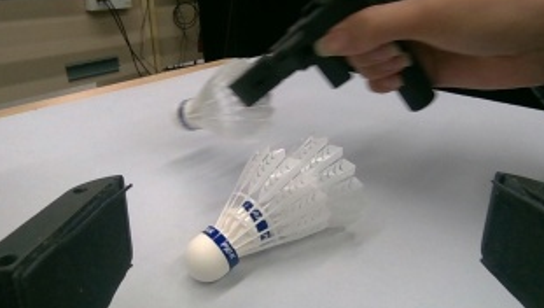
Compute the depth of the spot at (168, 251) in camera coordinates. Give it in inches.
9.0 inches.
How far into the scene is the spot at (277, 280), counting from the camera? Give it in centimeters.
That's 20.9 centimeters.
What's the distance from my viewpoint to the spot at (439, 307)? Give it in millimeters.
It's roughly 193 millimeters from the lens.
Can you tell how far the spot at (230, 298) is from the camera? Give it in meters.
The spot at (230, 298) sits about 0.197 meters away.
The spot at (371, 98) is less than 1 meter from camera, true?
yep
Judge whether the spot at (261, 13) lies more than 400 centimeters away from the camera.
nope
